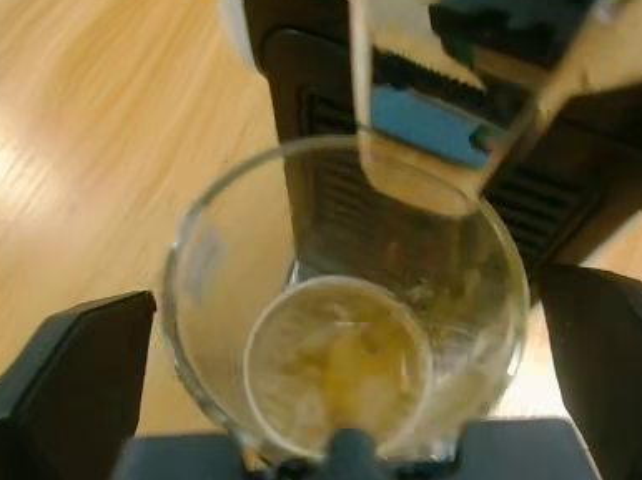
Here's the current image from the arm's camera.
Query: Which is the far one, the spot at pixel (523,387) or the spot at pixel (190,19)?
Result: The spot at pixel (190,19)
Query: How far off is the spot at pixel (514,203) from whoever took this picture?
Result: 11.4 centimeters
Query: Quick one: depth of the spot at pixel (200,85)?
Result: 27.1 centimeters
